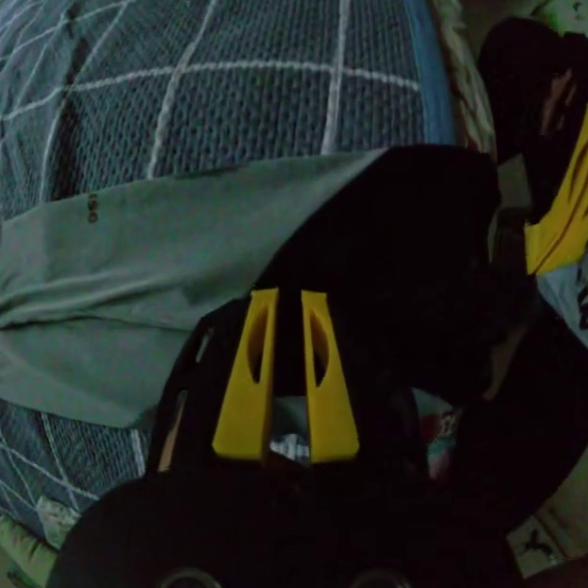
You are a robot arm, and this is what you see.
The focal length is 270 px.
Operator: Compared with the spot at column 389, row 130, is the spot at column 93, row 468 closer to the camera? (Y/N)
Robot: N.
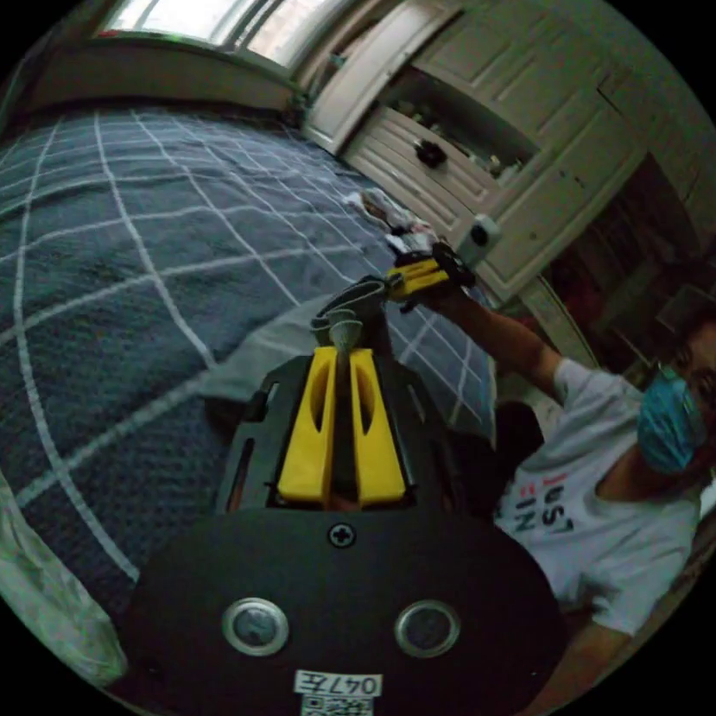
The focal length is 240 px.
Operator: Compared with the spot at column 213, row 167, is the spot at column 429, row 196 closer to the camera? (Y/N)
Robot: N.
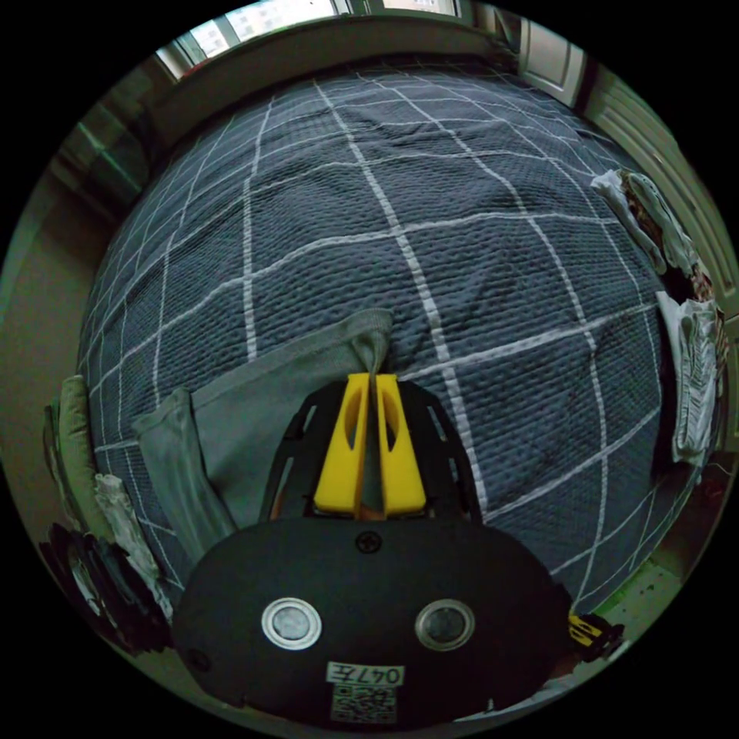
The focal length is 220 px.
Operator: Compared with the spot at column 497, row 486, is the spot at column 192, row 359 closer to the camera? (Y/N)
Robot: N.
